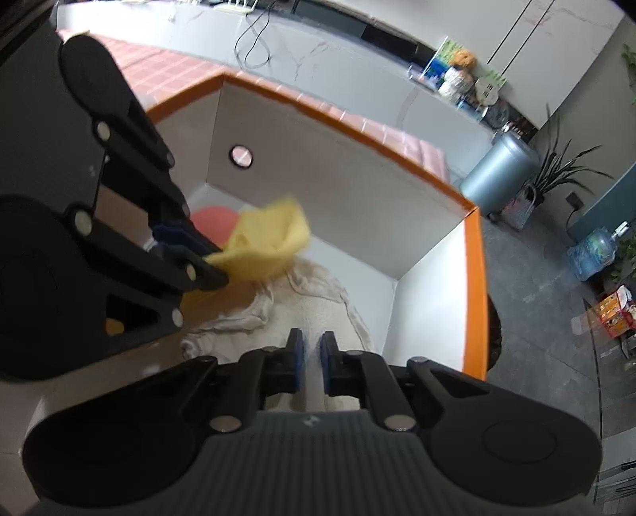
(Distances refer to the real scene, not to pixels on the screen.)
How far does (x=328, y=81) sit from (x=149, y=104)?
1.19 meters

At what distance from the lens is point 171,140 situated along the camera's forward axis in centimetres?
16.8

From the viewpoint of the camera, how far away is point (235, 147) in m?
0.22

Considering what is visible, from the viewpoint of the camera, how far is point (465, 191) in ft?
4.35

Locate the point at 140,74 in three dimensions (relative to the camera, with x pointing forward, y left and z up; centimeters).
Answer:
(34.0, 28.1, 31.3)

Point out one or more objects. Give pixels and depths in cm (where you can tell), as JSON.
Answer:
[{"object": "white towel", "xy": [313, 306], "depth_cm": 15.3}, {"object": "orange-rimmed white box", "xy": [357, 148], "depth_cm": 18.9}, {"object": "yellow cloth", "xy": [270, 238]}]

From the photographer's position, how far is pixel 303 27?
3.630 feet

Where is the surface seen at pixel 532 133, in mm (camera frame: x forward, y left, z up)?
(1248, -1262, 780)

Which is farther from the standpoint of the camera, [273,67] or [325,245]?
[273,67]

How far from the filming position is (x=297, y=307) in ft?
0.50

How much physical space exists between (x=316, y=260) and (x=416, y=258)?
3.45 inches

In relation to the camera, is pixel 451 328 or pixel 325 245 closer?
pixel 451 328

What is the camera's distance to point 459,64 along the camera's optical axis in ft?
3.51

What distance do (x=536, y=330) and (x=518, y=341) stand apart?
0.621 ft

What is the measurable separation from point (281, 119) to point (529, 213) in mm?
1631

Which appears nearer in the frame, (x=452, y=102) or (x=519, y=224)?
(x=452, y=102)

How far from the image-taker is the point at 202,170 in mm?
239

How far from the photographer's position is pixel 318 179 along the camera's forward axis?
0.724 feet
